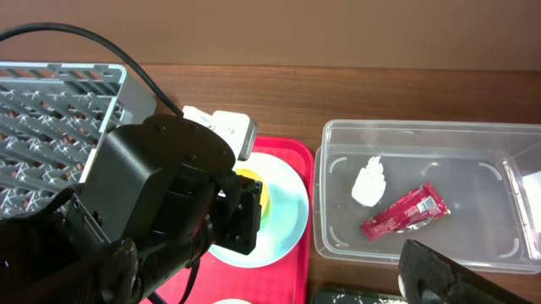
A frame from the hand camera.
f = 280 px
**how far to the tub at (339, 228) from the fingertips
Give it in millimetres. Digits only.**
363

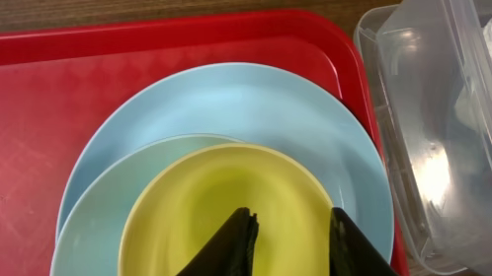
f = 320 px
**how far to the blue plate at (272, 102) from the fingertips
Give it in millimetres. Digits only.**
120

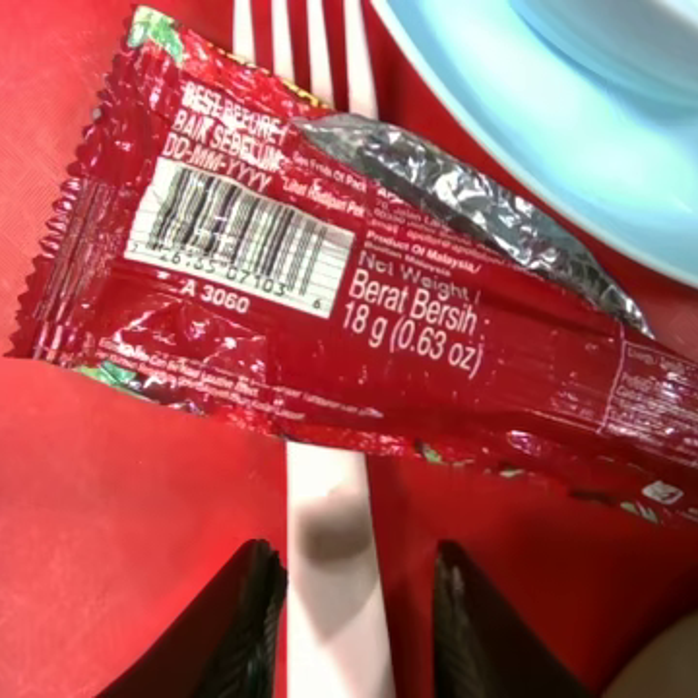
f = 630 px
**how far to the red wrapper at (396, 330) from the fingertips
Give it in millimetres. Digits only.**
38

